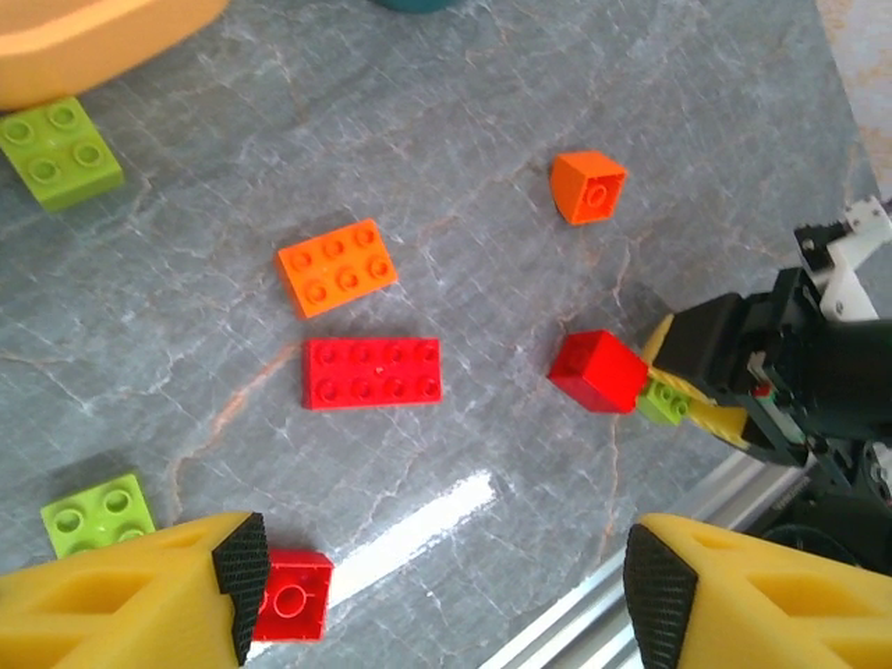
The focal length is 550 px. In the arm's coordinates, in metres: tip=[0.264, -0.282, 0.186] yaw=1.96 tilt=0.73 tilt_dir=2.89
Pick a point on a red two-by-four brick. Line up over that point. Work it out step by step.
Red two-by-four brick: at (371, 374)
Going straight down, the gripper lands at: (271, 453)
Error right in the image ≈ 0.041 m
Error up in the image ≈ 0.036 m
Image right, in the arm's axes = (cos(yaw), sin(yaw)) = (cos(1.96), sin(1.96)) = (-0.379, 0.925)
Image up, in the arm's axes = (-sin(yaw), cos(yaw)) = (-0.925, -0.379)
Move = error right × image right + error up × image up = 0.041 × (-0.379, 0.925) + 0.036 × (-0.925, -0.379) = (-0.049, 0.024) m
Goal = tip + move = (0.264, -0.282) + (-0.049, 0.024) = (0.215, -0.258) m
Length of the move = √((-0.049)² + 0.024²) = 0.055 m
Already lined up (within 0.02 m)? 0.055 ≥ 0.02, so no
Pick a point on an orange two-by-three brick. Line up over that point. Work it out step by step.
Orange two-by-three brick: at (336, 266)
Going straight down, the gripper lands at: (271, 453)
Error right in the image ≈ 0.024 m
Error up in the image ≈ 0.084 m
Image right, in the arm's axes = (cos(yaw), sin(yaw)) = (cos(1.96), sin(1.96)) = (-0.379, 0.925)
Image up, in the arm's axes = (-sin(yaw), cos(yaw)) = (-0.925, -0.379)
Move = error right × image right + error up × image up = 0.024 × (-0.379, 0.925) + 0.084 × (-0.925, -0.379) = (-0.087, -0.010) m
Goal = tip + move = (0.264, -0.282) + (-0.087, -0.010) = (0.177, -0.292) m
Length of the move = √((-0.087)² + (-0.010)²) = 0.088 m
Already lined up (within 0.02 m)? 0.088 ≥ 0.02, so no
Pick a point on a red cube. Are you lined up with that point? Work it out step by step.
Red cube: at (597, 371)
Going straight down, the gripper lands at: (271, 453)
Error right in the image ≈ 0.164 m
Error up in the image ≈ 0.038 m
Image right, in the arm's axes = (cos(yaw), sin(yaw)) = (cos(1.96), sin(1.96)) = (-0.379, 0.925)
Image up, in the arm's axes = (-sin(yaw), cos(yaw)) = (-0.925, -0.379)
Move = error right × image right + error up × image up = 0.164 × (-0.379, 0.925) + 0.038 × (-0.925, -0.379) = (-0.097, 0.137) m
Goal = tip + move = (0.264, -0.282) + (-0.097, 0.137) = (0.167, -0.145) m
Length of the move = √((-0.097)² + 0.137²) = 0.168 m
Lined up (within 0.02 m)? 0.168 ≥ 0.02, so no
